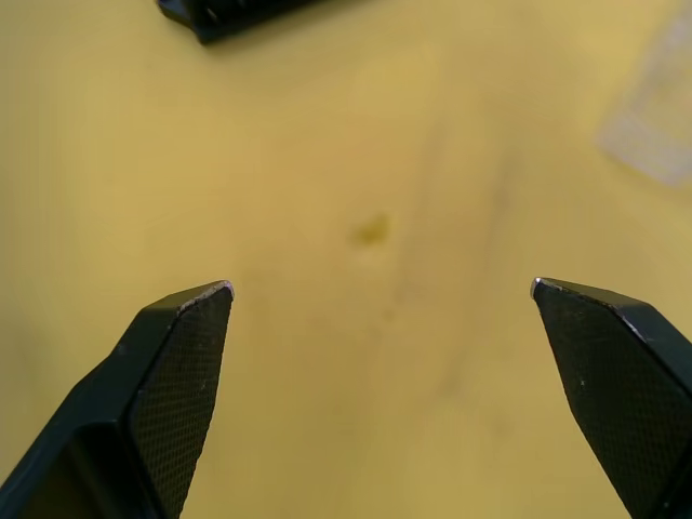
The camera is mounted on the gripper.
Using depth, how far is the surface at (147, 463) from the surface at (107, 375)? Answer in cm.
1.4 centimeters.
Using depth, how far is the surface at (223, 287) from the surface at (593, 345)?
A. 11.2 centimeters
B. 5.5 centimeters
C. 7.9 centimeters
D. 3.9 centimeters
C
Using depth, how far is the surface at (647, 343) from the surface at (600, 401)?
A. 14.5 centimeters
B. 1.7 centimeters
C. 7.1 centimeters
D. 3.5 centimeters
B
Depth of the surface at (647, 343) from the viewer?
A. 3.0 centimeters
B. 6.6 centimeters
B
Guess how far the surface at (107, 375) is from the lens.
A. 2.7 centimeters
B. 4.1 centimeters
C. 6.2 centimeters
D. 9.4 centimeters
C
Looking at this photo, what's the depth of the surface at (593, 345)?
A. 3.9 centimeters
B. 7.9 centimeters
B
